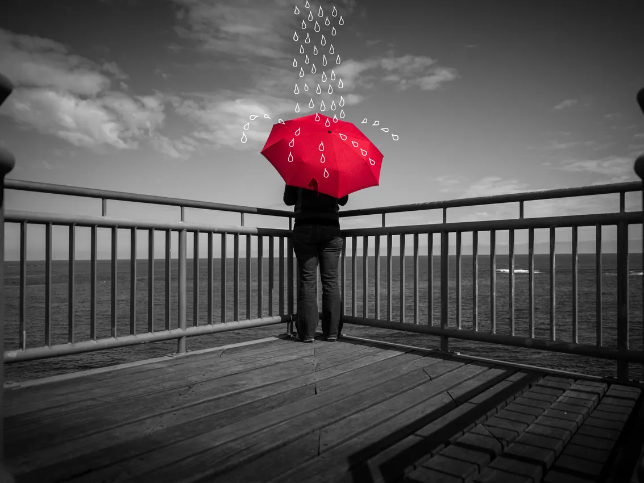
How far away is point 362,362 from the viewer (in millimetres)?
3376

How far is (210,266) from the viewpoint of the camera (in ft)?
12.7

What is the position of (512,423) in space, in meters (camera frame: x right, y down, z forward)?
(0.97, 0.93, 2.11)

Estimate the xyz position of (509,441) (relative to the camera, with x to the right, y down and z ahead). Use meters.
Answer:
(0.86, 0.92, 1.90)

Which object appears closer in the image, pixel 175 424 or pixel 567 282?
pixel 175 424

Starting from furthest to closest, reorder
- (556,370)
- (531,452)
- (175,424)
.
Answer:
(556,370) → (175,424) → (531,452)

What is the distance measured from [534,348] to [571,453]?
137 cm

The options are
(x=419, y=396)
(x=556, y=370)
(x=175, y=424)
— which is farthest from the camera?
(x=556, y=370)

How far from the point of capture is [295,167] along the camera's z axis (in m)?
3.70

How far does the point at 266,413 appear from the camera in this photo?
2.27 m

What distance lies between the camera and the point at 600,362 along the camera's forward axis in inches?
270

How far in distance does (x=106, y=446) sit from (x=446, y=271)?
9.52 ft

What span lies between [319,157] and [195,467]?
8.81ft

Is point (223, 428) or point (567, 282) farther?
point (567, 282)

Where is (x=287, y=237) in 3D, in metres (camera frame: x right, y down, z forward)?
(-0.37, -0.04, 4.55)

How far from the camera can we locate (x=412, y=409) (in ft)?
7.60

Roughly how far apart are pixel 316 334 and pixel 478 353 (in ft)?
15.7

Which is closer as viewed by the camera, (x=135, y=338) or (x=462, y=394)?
(x=462, y=394)

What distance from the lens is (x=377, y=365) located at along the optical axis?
10.8ft

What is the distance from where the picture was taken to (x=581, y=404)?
7.73 feet

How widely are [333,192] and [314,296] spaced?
3.77 ft

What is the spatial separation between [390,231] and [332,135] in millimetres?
1098

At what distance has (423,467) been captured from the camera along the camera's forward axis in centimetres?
167
